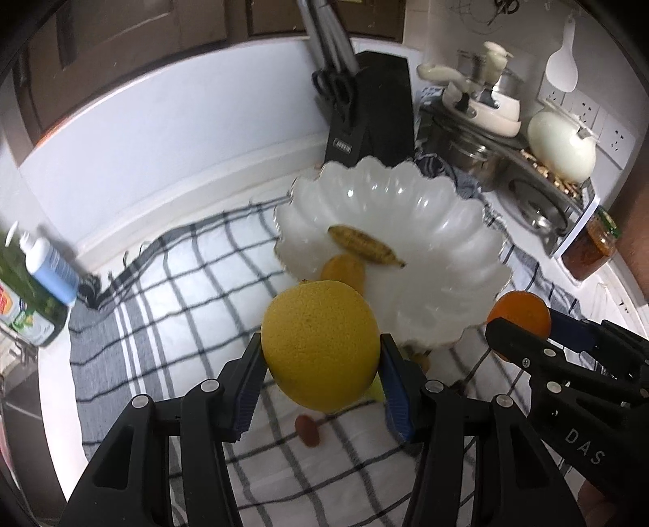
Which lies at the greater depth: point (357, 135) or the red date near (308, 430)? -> point (357, 135)
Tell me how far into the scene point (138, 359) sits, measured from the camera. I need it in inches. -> 9in
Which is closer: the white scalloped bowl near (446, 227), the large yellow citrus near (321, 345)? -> the large yellow citrus
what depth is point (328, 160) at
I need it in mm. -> 413mm
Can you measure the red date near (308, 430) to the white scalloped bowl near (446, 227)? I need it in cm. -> 32cm
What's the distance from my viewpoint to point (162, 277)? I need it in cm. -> 31cm
